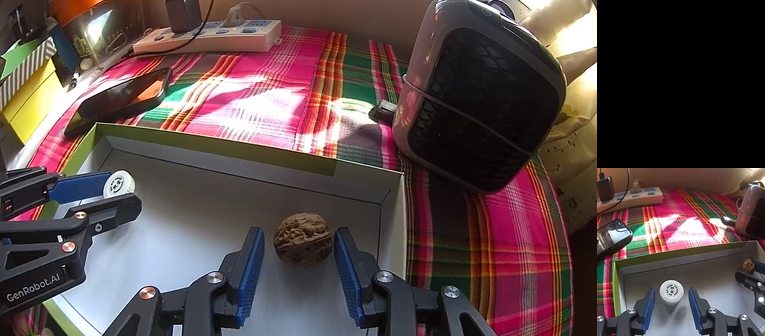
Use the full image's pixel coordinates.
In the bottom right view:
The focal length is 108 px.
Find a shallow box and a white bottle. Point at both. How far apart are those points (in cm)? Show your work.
Shallow box: pixel (615, 284), depth ≈ 10.0 cm
White bottle: pixel (671, 292), depth ≈ 11.4 cm
Gap across the image ≈ 5.9 cm
Depth gap = 11.4 - 10.0 = 1.4 cm
Total distance = sqrt(gap across the image^2 + depth gap^2) = sqrt(5.9^2 + 1.4^2) = 6.1 cm
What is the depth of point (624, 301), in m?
0.115
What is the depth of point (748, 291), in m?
0.140
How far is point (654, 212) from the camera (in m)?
0.227
